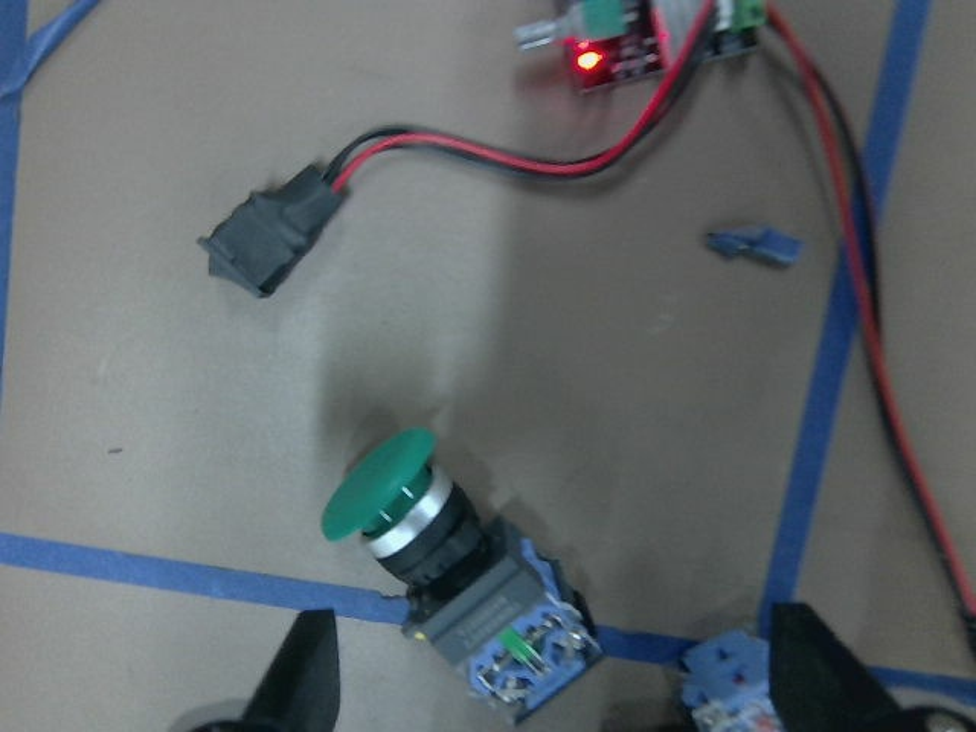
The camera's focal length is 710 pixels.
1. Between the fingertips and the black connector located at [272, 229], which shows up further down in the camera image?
The fingertips
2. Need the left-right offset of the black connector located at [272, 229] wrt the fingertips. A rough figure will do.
Left 7 cm
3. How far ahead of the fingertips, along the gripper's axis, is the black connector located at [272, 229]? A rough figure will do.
3 cm
